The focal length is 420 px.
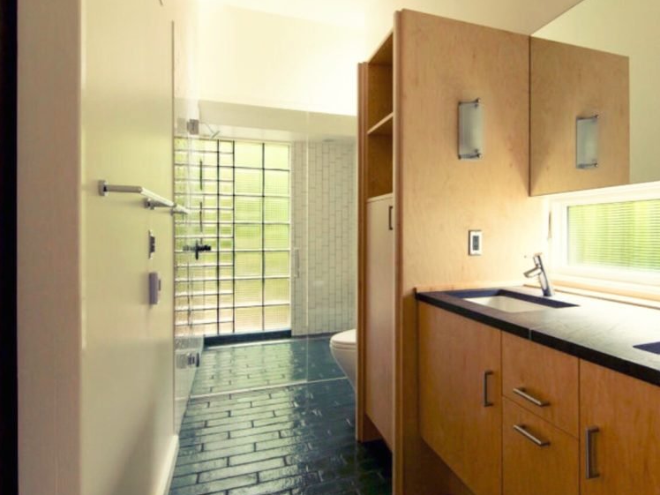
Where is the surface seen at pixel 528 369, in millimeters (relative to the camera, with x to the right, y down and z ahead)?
(577, 353, 1153)

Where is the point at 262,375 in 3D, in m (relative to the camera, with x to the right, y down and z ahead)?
(-0.51, 1.05, 3.62)

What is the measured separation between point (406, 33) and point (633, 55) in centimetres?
90

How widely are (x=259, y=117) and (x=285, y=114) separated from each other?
0.73 feet

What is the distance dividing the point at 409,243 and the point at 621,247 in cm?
98

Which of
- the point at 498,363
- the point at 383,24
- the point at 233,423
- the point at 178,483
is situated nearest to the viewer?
the point at 498,363

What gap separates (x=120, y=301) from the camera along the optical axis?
1.35m

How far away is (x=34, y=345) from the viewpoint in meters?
0.94

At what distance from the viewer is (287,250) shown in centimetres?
444

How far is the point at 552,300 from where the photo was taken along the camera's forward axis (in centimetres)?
162

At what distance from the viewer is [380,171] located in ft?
8.02

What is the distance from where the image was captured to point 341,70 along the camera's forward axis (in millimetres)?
4127

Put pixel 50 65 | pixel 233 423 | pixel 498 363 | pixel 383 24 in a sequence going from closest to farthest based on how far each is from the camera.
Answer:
pixel 50 65 < pixel 498 363 < pixel 233 423 < pixel 383 24

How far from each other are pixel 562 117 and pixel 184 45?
2360 mm

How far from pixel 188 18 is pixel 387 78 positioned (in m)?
1.57

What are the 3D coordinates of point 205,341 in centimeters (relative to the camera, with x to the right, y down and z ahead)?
(-117, 93, 445)

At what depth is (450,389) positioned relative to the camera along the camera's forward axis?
160cm

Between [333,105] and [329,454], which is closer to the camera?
[329,454]

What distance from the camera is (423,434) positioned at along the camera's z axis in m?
1.85

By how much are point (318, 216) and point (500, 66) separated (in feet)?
7.78

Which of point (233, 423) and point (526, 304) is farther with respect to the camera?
point (233, 423)

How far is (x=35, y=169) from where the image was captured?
36.7 inches

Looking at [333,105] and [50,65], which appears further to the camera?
[333,105]
